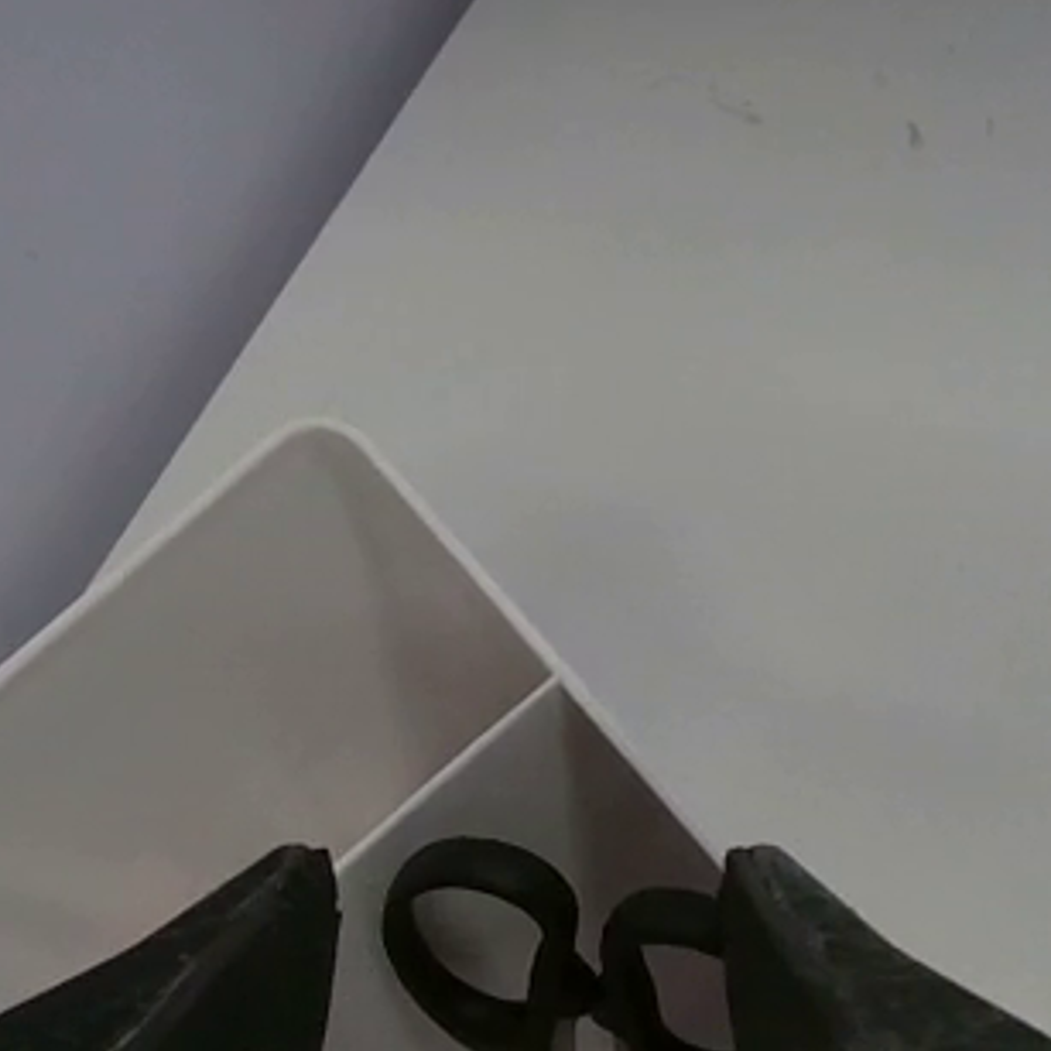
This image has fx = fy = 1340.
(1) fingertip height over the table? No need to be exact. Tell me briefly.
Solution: The tool tip's height over the table is 120 mm.
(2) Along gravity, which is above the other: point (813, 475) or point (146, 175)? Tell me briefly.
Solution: Of point (813, 475) and point (146, 175), point (146, 175) is higher.
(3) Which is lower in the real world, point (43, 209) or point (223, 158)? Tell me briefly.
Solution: The one that's lower is point (223, 158).
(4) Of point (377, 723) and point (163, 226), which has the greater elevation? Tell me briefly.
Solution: Of point (377, 723) and point (163, 226), point (377, 723) is higher.
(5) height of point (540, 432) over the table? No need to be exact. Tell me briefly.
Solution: Point (540, 432) is 0 mm above the table.
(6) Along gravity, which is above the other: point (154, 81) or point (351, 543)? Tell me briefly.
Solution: Of point (154, 81) and point (351, 543), point (351, 543) is higher.
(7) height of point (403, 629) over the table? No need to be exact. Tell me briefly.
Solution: Point (403, 629) is 90 mm above the table.
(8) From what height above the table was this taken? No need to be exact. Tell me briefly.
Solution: The camera is 247 mm above the table.
